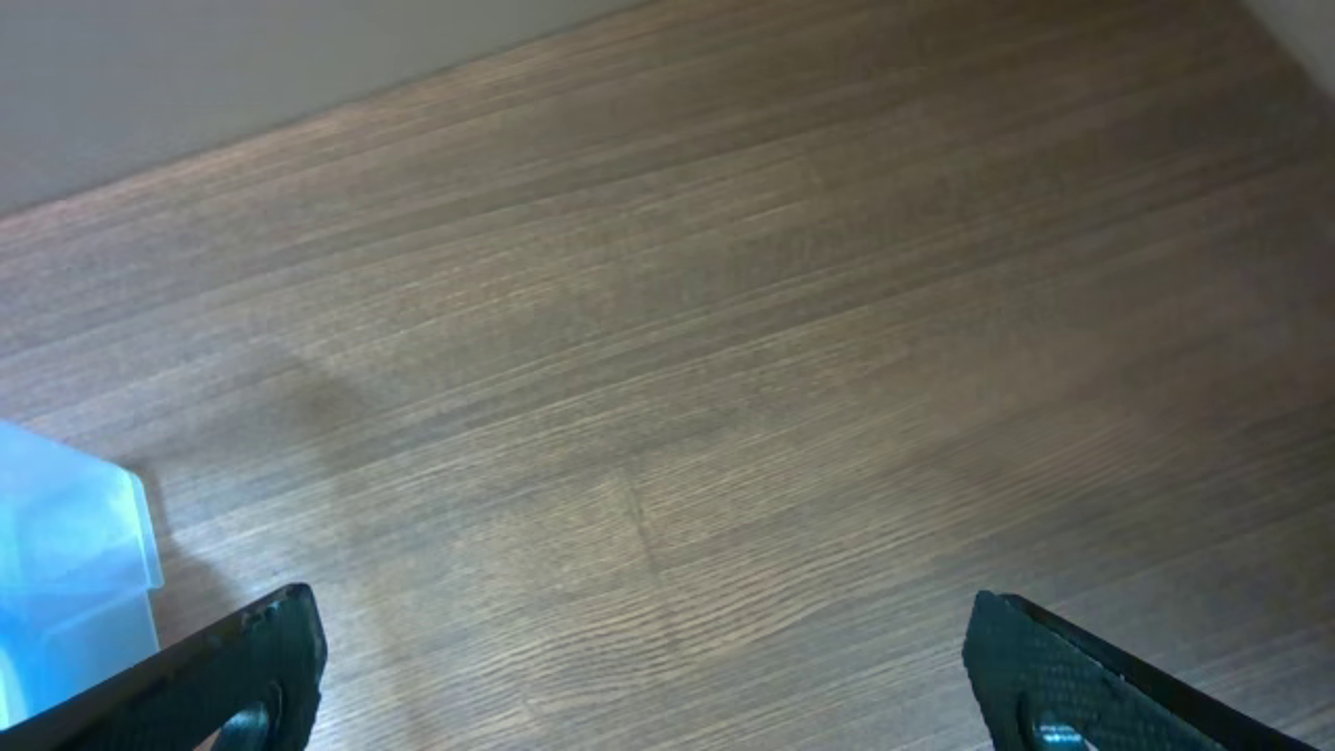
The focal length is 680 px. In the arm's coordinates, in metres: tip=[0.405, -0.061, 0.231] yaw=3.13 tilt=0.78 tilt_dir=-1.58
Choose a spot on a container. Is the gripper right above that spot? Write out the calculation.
Container: at (80, 570)
Going straight down, the gripper lands at: (663, 620)
Error right in the image ≈ -0.242 m
Error up in the image ≈ 0.016 m
Image right, in the arm's axes = (cos(yaw), sin(yaw)) = (cos(3.13), sin(3.13)) = (-1.000, 0.012)
Image up, in the arm's axes = (-sin(yaw), cos(yaw)) = (-0.012, -1.000)
Move = error right × image right + error up × image up = -0.242 × (-1.000, 0.012) + 0.016 × (-0.012, -1.000) = (0.242, -0.019) m
Goal = tip + move = (0.405, -0.061) + (0.242, -0.019) = (0.647, -0.080) m
Length of the move = √(0.242² + (-0.019)²) = 0.243 m
Lined up (within 0.02 m)? 0.243 ≥ 0.02, so no
